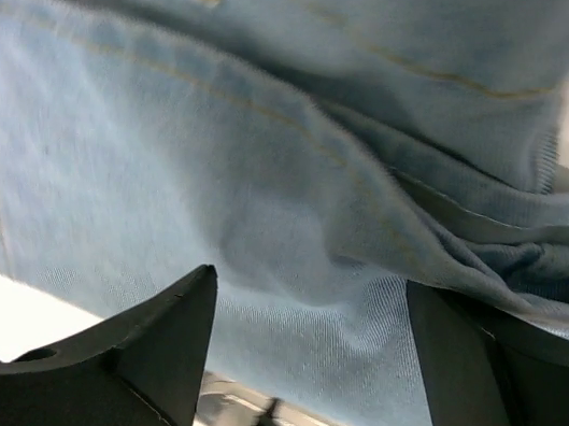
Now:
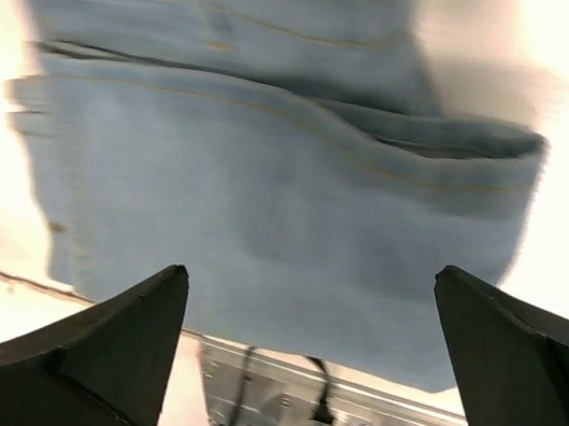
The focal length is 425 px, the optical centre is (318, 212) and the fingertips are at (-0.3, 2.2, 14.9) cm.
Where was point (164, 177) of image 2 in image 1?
[100, 157]
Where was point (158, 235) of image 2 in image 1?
[92, 223]
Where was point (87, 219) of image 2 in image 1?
out of view
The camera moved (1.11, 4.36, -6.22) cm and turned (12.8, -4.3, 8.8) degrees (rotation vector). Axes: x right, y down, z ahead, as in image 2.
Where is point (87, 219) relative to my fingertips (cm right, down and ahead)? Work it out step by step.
In image 1: out of view, so can't triangulate
Estimated depth: about 26.3 cm
Right of the camera: about -14.5 cm
Down from the camera: about 0.4 cm
From the fingertips = (right, down, depth) - fingertips = (-14.5, 0.4, 26.3) - (-0.3, 2.2, 14.9) = (-14.2, -1.8, 11.4) cm
Between the fingers? no
